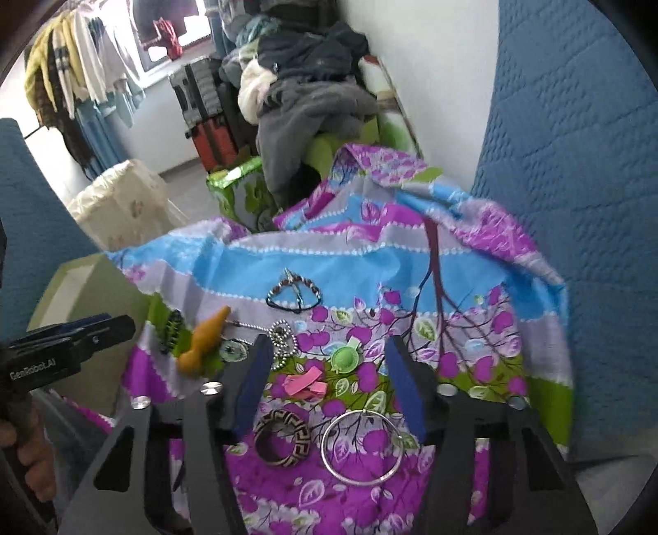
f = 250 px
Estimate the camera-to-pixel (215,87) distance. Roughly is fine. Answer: 101 centimetres
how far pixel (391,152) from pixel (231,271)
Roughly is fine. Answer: 40 centimetres
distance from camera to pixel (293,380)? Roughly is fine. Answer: 20 centimetres
